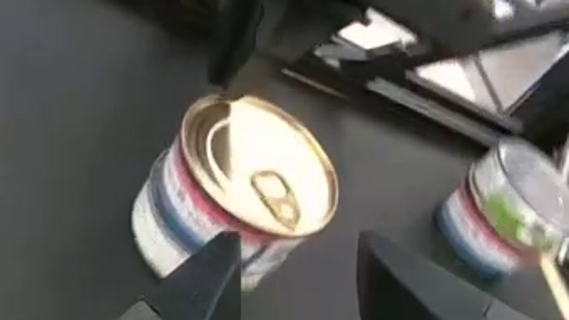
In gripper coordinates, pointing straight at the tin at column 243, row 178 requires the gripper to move down.
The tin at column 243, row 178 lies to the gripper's left.
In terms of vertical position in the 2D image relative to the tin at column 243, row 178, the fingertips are further down.
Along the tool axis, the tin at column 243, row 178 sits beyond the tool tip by 0.142 metres.
